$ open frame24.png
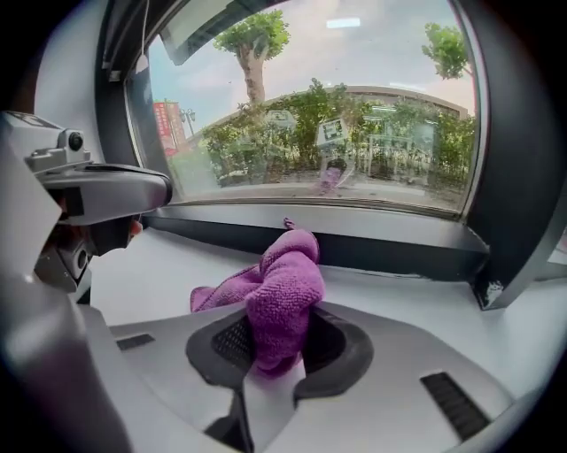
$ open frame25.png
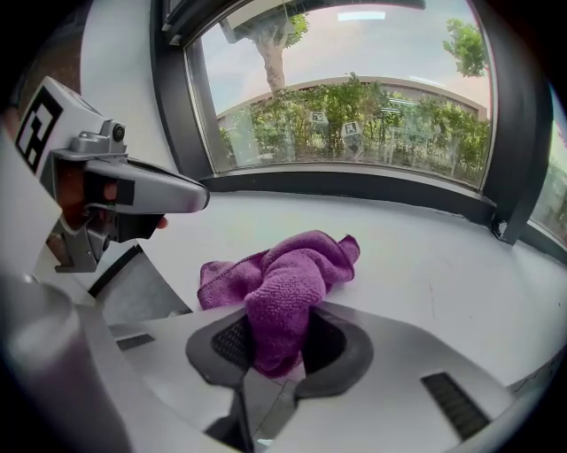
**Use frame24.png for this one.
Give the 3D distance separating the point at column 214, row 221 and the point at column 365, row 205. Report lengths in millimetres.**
approximately 227 millimetres

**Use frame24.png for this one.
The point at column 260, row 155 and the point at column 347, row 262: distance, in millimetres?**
approximately 212 millimetres

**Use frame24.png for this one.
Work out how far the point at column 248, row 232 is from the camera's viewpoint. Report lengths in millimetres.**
approximately 178 millimetres

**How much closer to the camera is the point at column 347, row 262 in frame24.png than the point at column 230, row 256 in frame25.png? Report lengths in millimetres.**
44 millimetres

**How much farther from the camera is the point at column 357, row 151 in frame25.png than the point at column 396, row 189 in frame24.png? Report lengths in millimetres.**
118 millimetres

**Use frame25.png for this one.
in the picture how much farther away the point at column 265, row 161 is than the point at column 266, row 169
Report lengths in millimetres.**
approximately 57 millimetres

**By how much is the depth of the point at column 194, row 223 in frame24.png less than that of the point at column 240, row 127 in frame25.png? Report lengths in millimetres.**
150 millimetres

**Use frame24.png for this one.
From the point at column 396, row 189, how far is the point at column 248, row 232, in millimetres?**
approximately 220 millimetres

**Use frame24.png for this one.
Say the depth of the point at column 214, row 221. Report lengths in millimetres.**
approximately 198 millimetres

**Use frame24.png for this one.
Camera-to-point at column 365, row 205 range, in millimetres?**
approximately 171 millimetres

